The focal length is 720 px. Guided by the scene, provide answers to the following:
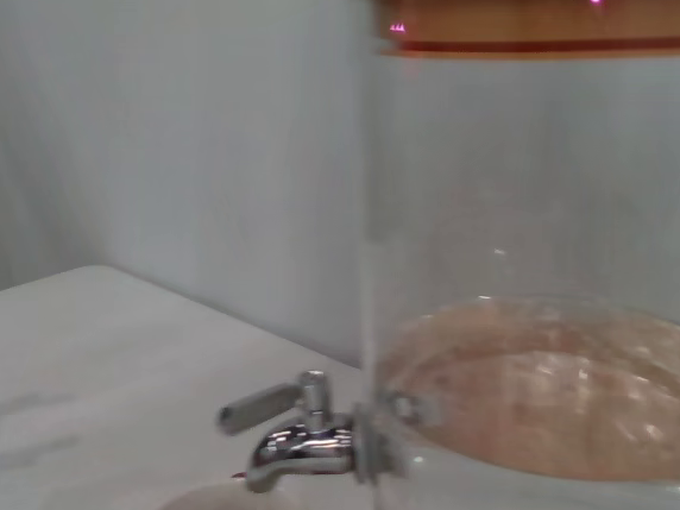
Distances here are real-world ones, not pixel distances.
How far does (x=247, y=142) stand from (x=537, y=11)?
46.1 centimetres

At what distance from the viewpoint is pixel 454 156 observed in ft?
1.56

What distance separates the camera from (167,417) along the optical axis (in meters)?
0.56

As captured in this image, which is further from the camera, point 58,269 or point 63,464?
point 58,269

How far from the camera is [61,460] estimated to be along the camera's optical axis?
0.52m

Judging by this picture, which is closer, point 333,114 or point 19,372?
point 333,114

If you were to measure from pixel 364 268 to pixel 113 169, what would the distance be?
0.37 meters

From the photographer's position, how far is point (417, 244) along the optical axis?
0.53 m

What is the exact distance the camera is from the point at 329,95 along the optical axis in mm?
541

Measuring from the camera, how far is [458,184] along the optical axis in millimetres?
483

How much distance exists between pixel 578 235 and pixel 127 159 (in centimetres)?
51.2

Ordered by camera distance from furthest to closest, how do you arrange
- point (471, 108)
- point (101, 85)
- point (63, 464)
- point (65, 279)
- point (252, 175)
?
point (65, 279)
point (101, 85)
point (252, 175)
point (63, 464)
point (471, 108)

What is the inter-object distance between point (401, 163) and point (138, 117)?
1.125 ft

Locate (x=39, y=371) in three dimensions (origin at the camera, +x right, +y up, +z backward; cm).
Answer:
(-26.5, -10.3, -64.7)

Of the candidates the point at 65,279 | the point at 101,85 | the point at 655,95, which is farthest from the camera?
the point at 65,279

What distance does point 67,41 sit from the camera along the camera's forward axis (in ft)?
2.58

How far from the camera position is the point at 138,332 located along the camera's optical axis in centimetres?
71.4

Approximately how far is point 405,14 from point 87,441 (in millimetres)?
444

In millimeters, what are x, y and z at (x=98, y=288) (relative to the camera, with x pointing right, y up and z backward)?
(-275, -38, -829)

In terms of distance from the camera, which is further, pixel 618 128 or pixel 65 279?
pixel 65 279

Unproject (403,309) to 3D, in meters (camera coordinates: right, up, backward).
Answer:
(0.049, -0.042, -0.557)

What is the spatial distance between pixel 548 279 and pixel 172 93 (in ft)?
1.32

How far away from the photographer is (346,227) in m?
0.57
